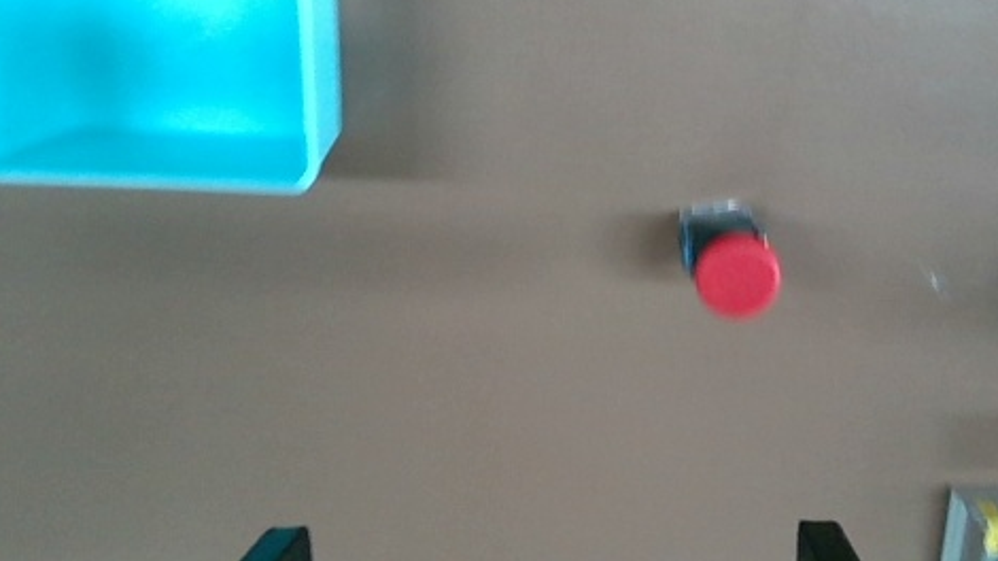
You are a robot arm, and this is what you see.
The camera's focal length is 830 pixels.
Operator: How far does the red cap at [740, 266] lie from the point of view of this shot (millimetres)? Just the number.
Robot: 365
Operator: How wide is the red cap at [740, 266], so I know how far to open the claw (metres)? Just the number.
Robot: 0.038
